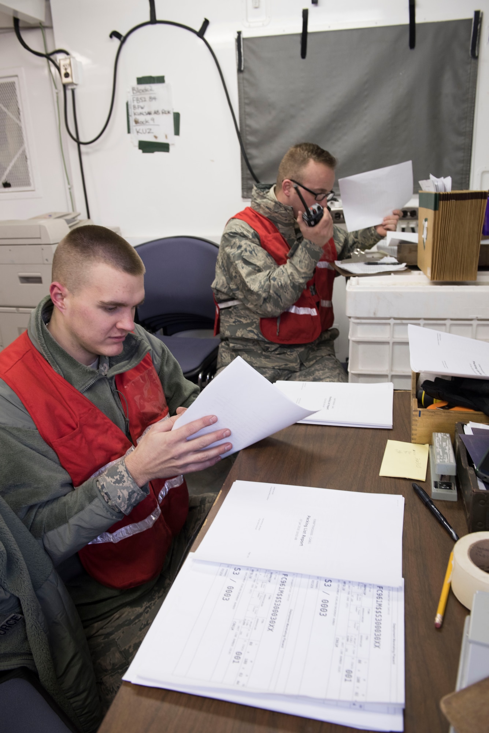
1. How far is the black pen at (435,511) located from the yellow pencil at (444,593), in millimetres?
146
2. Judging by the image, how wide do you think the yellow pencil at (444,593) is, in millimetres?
7
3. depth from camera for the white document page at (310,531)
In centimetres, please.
82.7
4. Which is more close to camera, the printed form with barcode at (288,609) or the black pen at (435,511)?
printed form with barcode
